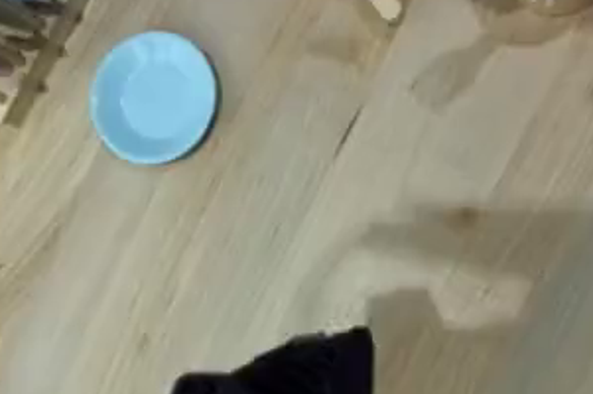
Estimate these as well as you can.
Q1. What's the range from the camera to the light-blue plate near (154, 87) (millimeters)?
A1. 431

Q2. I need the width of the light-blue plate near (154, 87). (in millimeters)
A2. 79

